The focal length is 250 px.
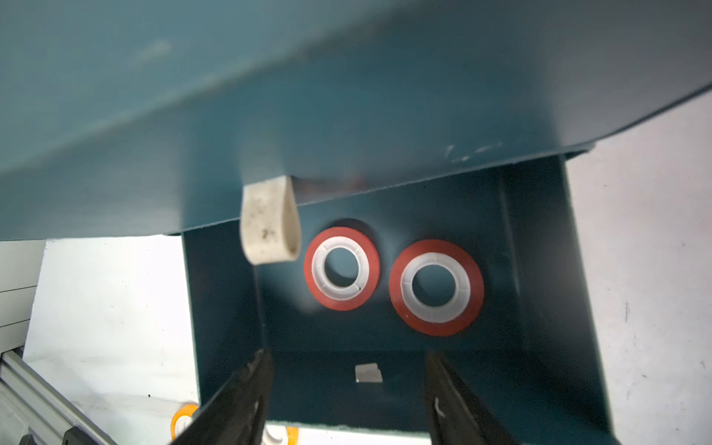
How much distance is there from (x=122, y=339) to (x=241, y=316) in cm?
28.7

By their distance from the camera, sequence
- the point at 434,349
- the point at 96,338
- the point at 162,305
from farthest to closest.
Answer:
1. the point at 96,338
2. the point at 162,305
3. the point at 434,349

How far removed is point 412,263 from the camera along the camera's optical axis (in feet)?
0.58

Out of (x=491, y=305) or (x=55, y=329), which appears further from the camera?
(x=55, y=329)

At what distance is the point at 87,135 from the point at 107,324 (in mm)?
452

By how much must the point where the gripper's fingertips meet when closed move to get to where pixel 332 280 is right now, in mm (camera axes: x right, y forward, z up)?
(-12, 104, 8)

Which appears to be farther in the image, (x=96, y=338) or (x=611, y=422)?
(x=96, y=338)

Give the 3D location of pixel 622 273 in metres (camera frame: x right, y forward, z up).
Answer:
(0.213, 0.193, -0.037)

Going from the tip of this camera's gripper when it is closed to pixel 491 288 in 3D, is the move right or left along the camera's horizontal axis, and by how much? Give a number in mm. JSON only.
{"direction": "right", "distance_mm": 102}

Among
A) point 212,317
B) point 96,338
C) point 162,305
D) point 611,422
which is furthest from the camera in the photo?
point 96,338

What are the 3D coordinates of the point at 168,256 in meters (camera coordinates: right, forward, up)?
(-0.230, 0.322, -0.041)

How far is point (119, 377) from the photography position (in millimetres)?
341

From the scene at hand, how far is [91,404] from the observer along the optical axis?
35.6 cm

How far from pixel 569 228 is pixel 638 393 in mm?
188

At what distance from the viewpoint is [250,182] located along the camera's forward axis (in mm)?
68

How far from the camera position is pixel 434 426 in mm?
86

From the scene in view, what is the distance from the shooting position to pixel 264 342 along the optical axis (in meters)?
0.21

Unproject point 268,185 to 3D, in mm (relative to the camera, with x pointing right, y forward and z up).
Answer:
(-21, 67, 9)

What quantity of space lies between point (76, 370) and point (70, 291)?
0.11m

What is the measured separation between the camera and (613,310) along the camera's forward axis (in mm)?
194

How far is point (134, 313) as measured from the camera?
1.105 ft

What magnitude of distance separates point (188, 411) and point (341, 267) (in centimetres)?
28.1

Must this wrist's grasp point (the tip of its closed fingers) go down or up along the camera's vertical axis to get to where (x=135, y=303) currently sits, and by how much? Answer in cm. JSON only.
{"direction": "down", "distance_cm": 5.1}

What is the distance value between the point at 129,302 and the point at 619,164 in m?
0.55

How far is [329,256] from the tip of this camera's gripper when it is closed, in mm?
109

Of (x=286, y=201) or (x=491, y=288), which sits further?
(x=491, y=288)

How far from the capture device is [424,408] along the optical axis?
12.3 centimetres
